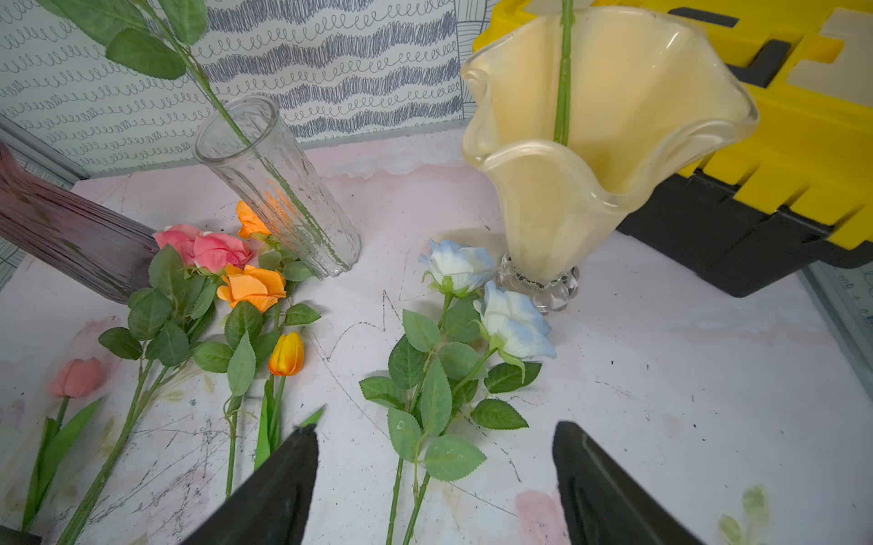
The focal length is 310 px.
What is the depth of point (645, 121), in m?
0.197
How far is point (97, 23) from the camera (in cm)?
23.3
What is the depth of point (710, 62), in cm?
15.0
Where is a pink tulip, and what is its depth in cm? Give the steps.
Location: (77, 377)
Edge pixels: (76, 359), (79, 397)
Size in the image = √((79 - 76)² + (397 - 359)²) = 38 px
Physical size ≈ 4.3 cm
Depth = focal length · physical size / size in the image = 310 · 4.3 / 38 = 35.1 cm
